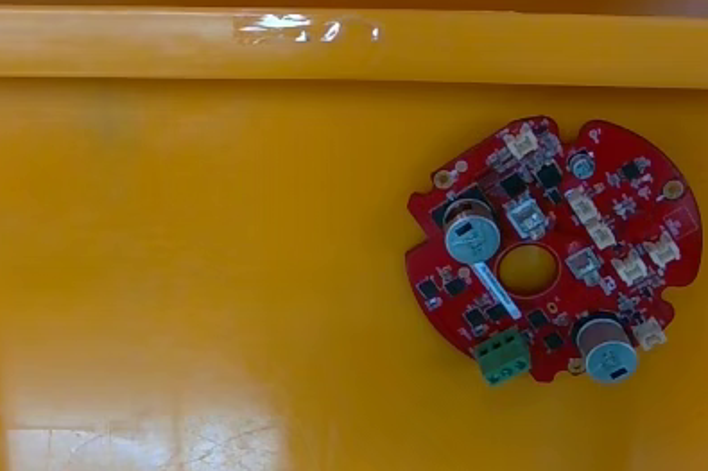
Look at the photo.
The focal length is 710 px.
the circuit board at x=613, y=221 measured width (cm)	9
